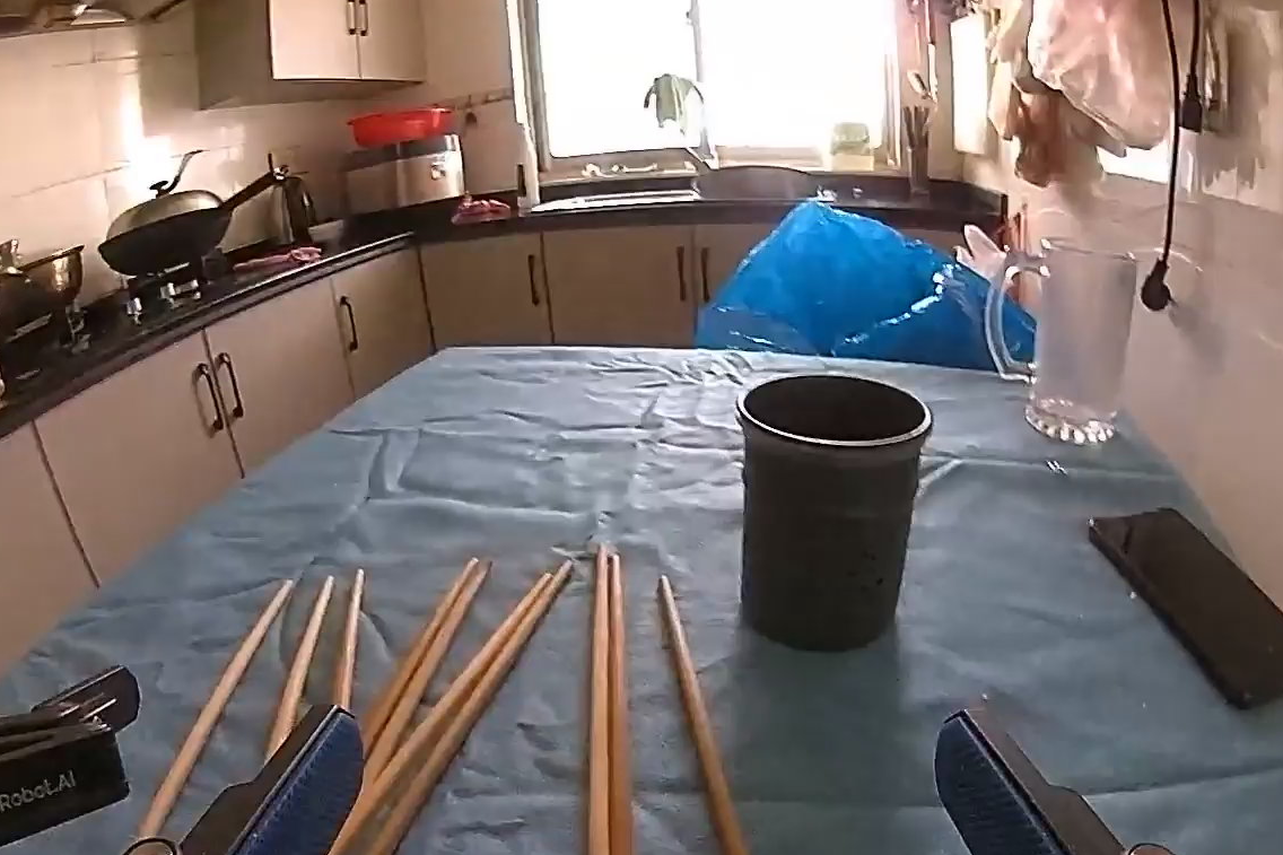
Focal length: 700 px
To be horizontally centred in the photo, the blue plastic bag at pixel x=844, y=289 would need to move left.
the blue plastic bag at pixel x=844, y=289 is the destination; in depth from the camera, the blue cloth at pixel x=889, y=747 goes farther
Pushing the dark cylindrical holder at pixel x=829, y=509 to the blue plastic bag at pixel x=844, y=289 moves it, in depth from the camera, farther
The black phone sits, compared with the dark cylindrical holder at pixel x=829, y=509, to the right in the photo.
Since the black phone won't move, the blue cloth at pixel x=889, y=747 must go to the right in the image to meet it.
